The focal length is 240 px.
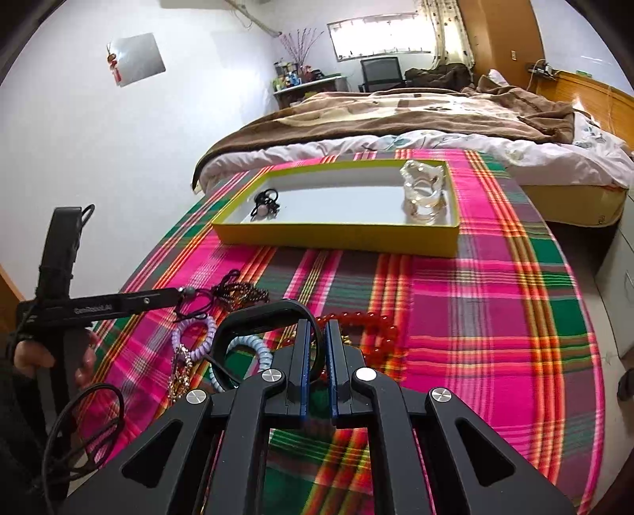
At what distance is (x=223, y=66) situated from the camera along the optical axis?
1479mm

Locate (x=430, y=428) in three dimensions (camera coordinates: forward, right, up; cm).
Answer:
(5.4, 3.4, -4.8)

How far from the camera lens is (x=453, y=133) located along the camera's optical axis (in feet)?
1.917

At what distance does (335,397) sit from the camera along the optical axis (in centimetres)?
6.9

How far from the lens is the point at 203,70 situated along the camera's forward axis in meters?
1.308

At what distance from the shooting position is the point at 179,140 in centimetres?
130.7

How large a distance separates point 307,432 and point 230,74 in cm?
244.5

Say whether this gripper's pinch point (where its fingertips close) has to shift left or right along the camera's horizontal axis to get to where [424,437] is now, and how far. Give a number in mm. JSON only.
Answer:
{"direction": "right", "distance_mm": 32}

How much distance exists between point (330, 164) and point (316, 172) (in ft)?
0.088

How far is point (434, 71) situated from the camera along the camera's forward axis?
5.311 ft

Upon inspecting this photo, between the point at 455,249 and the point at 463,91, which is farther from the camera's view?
the point at 463,91

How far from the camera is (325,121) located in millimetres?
915

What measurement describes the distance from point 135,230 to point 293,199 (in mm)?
1282

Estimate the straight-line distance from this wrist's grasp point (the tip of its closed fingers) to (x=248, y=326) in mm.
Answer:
39

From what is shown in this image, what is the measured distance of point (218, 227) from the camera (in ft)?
0.927

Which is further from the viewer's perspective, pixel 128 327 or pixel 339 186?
pixel 339 186

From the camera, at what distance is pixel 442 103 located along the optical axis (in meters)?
1.003

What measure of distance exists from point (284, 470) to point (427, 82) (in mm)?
2633

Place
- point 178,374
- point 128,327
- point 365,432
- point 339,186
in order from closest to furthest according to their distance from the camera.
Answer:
point 365,432, point 178,374, point 128,327, point 339,186

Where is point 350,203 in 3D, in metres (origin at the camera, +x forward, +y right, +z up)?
(0.294, 0.043, 0.078)

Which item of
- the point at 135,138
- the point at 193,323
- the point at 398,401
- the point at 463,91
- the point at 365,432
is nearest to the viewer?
the point at 398,401

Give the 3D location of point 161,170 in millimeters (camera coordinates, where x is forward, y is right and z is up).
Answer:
(1234, -967, 600)

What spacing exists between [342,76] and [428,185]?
2.823m

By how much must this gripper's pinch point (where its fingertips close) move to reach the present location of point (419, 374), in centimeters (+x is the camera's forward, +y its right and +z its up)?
(0.3, 6.4, -3.2)

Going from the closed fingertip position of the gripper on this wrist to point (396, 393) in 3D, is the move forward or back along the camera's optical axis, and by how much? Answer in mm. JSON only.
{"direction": "back", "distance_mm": 65}

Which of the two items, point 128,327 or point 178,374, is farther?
point 128,327

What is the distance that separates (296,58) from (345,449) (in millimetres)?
3252
